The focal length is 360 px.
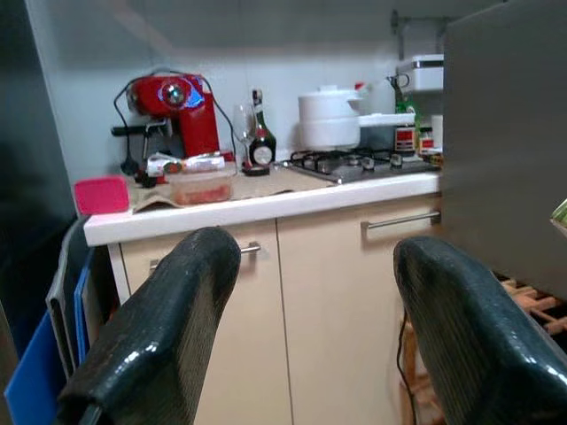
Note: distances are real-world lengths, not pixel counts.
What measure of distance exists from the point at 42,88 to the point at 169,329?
115.2 cm

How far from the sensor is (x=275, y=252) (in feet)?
2.455

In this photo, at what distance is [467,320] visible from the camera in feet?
0.217

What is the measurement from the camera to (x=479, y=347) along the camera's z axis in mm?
63

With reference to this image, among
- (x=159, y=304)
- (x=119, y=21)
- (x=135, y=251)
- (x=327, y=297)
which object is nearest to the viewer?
(x=159, y=304)

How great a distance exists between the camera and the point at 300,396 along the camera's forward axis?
0.867 metres

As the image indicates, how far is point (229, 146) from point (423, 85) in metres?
0.692

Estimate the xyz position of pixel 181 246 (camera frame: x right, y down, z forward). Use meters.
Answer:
(-0.025, 0.007, 0.086)

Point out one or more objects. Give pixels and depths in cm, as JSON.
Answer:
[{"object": "counter", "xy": [267, 205], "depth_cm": 71.3}, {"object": "white pot", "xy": [334, 123], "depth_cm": 104.7}, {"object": "red coffee machine", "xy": [182, 111], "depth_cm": 94.7}]

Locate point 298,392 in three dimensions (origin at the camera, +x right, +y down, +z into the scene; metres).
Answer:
(0.028, 0.425, 0.863)

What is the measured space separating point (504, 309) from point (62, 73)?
4.048ft

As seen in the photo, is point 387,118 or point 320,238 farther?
point 387,118

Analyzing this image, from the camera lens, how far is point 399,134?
1128 millimetres

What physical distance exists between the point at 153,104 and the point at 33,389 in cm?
66.9

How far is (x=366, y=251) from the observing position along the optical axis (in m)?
0.812

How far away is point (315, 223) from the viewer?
757mm

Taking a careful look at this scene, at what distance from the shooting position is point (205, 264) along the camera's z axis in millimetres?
79

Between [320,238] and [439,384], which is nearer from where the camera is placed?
[439,384]
